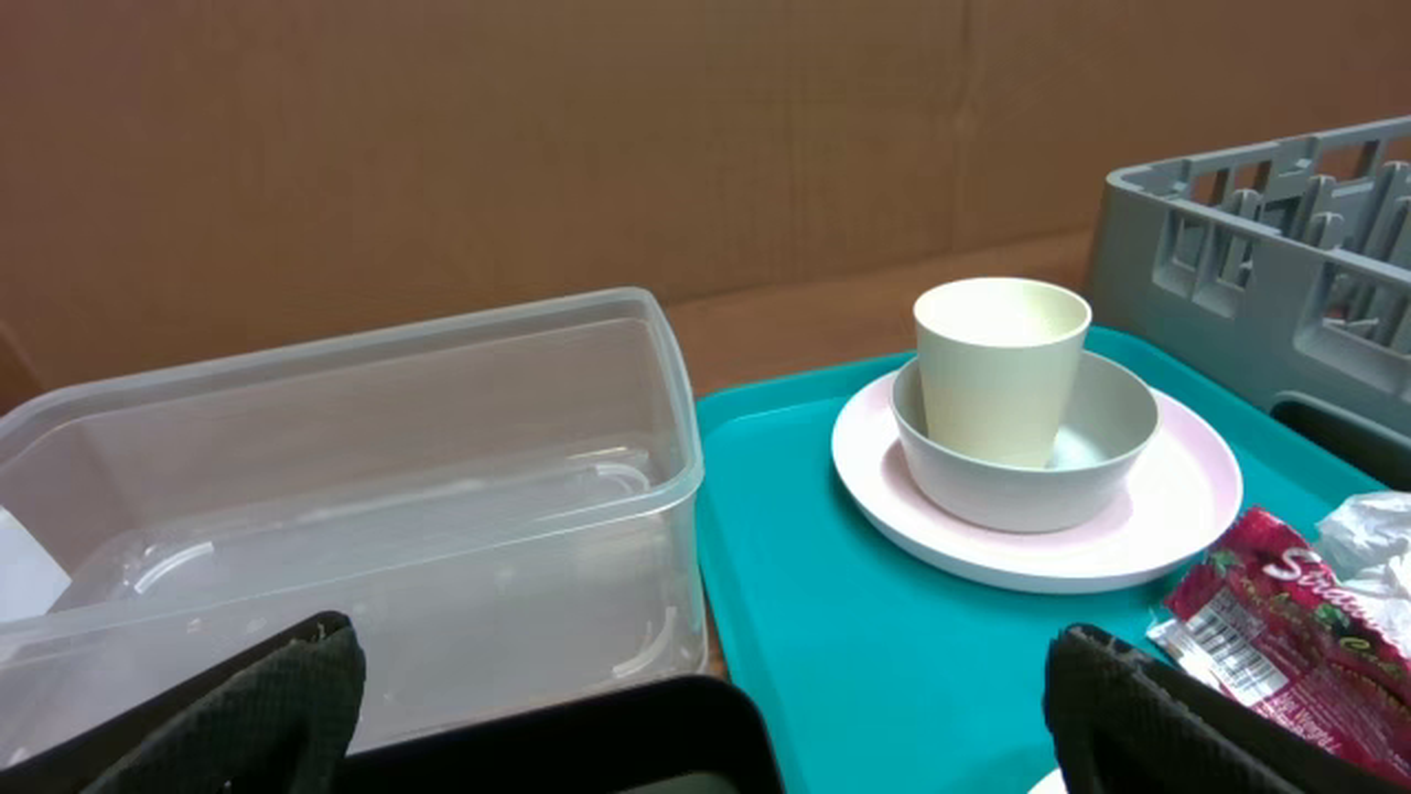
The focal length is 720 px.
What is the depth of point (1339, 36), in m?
0.621
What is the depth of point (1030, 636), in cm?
28.5
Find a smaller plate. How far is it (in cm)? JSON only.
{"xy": [1173, 508], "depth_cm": 32.2}
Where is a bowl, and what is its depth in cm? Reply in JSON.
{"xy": [1006, 497], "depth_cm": 31.2}
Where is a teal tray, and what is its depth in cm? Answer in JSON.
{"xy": [885, 653], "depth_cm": 28.7}
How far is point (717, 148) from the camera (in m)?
0.565
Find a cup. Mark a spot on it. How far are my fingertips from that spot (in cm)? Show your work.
Where the fingertips would meet: pixel (700, 652), depth ≈ 9.5 cm
Cup: pixel (1002, 327), depth ≈ 33.6 cm
Ahead = object depth - fingertip depth = 33.6 - 9.5 = 24.1 cm
Right of the fingertips ≈ 14.0 cm
Down from the fingertips ≈ -6.7 cm
Total distance = √(ahead² + right² + down²) = √(24.1² + 14.0² + (-6.7)²) = 28.7 cm
